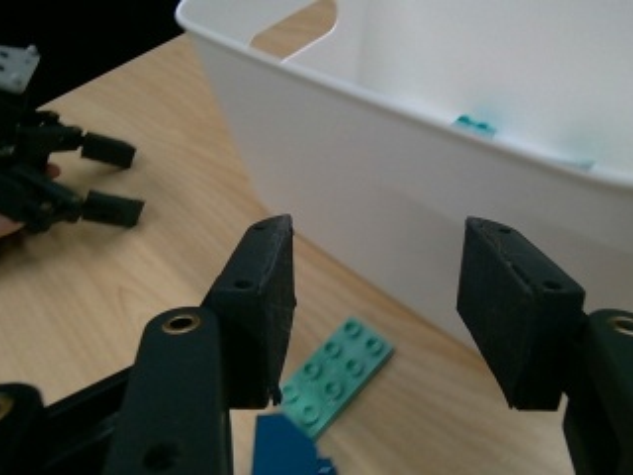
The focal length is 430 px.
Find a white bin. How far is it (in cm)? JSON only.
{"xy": [610, 84], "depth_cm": 25.7}
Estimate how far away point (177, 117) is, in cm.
43.3
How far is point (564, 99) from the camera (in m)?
0.282
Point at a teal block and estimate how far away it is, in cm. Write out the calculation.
Pixel: (343, 365)
Edges: (313, 356), (355, 396)
Apparent size = sqrt((355 - 313)^2 + (396 - 356)^2) = 58 px
Real size: about 3.1 cm
Distance from the camera = focal length * real size / apparent size = 430 * 3.1 / 58 = 23.0 cm
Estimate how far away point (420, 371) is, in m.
0.234
